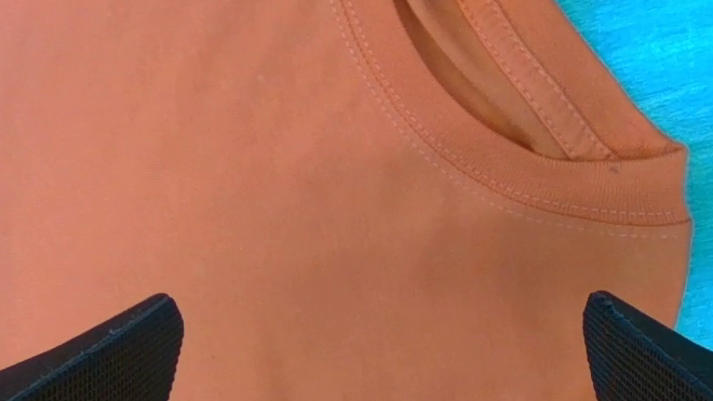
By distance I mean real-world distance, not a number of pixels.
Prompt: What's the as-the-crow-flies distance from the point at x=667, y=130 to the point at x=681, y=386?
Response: The distance is about 0.149 m.

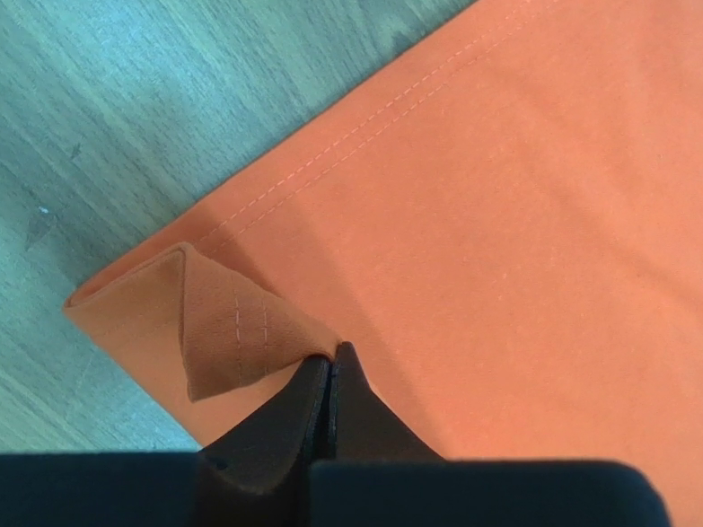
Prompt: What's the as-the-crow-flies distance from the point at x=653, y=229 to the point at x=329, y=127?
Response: The distance is about 0.160 m.

